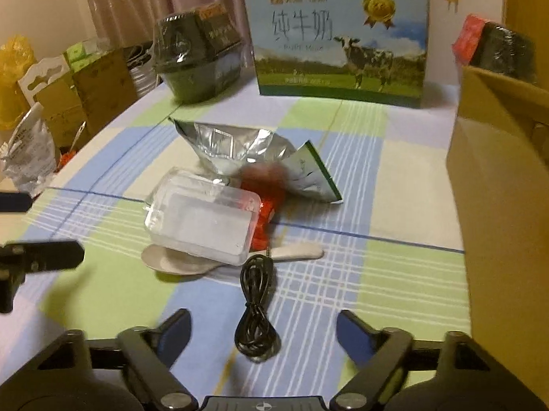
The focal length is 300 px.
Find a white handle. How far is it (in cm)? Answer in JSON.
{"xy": [298, 250], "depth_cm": 25.6}
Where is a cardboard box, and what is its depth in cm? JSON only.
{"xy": [520, 269], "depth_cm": 12.2}
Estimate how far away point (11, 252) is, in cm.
11.0
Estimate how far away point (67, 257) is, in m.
0.152
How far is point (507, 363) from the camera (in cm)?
11.6
